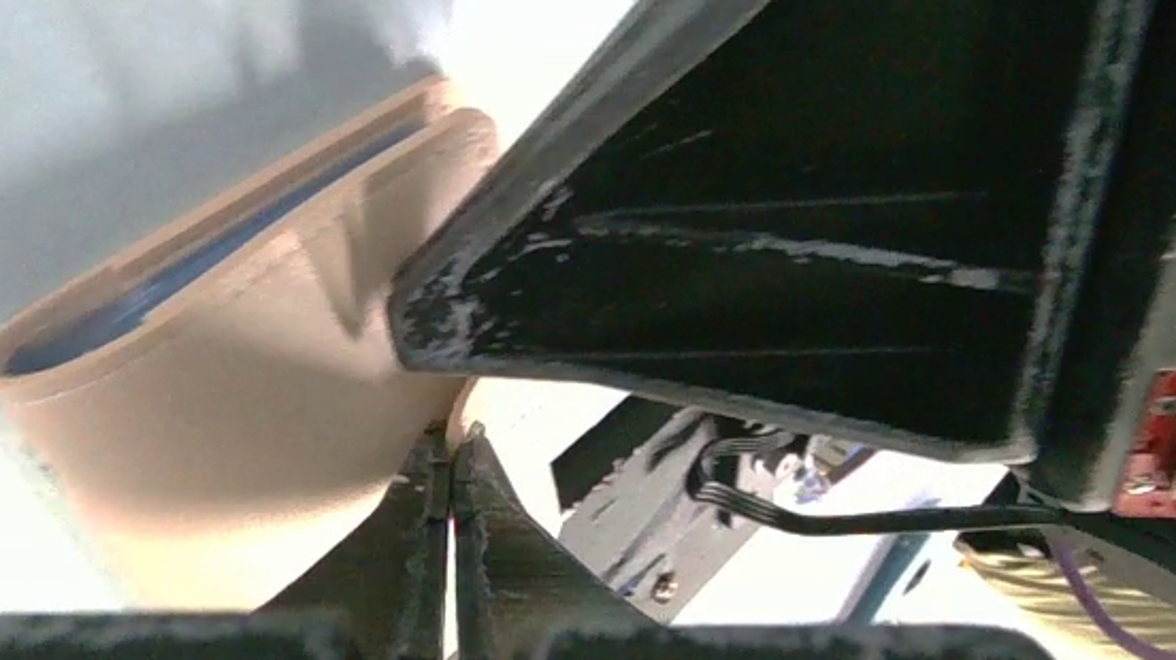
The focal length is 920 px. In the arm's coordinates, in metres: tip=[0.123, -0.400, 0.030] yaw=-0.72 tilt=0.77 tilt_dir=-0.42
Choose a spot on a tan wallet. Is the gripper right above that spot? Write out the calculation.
Tan wallet: at (216, 407)
Spot straight below the gripper: (372, 397)
Gap right in the image ~ -0.034 m
Gap up in the image ~ 0.028 m
Image right, in the arm's axes = (cos(yaw), sin(yaw)) = (cos(-0.72), sin(-0.72)) = (0.752, -0.659)
Image up, in the arm's axes = (-sin(yaw), cos(yaw)) = (0.659, 0.752)
Move = gap right * image right + gap up * image up = -0.034 * (0.752, -0.659) + 0.028 * (0.659, 0.752) = (-0.007, 0.043) m
Goal = tip + move = (0.123, -0.400) + (-0.007, 0.043) = (0.116, -0.357) m
Length of the move = sqrt((-0.007)**2 + 0.043**2) = 0.044 m
Lined up (within 0.02 m)? 0.044 >= 0.02, so no
